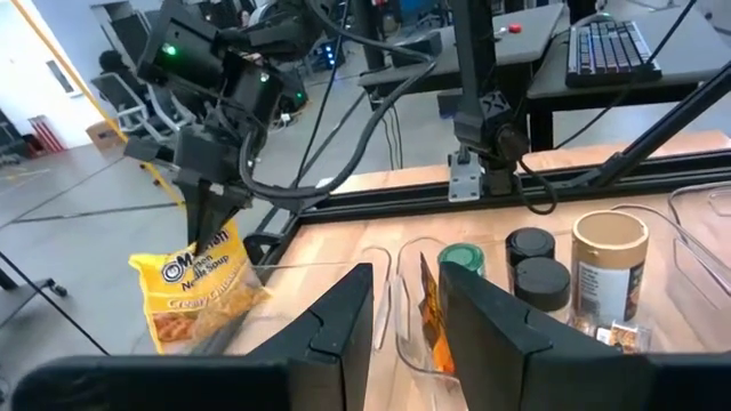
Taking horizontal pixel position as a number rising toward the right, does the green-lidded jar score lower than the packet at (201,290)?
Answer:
no
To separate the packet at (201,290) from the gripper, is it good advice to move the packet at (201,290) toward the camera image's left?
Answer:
yes
